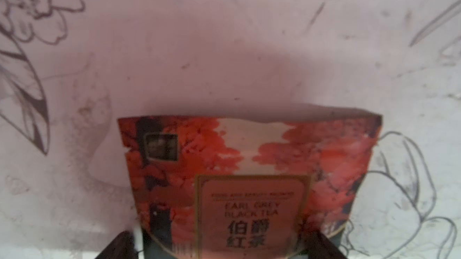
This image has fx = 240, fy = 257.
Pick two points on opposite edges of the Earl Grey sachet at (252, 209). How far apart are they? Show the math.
Actual size ≈ 7.7 cm
Edge pixels: (137, 211), (350, 209)
Size in pixels = √((350 − 137)² + (211 − 209)²) = 213 px
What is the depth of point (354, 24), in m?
0.062
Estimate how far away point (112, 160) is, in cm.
8.0
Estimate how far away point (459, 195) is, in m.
0.086
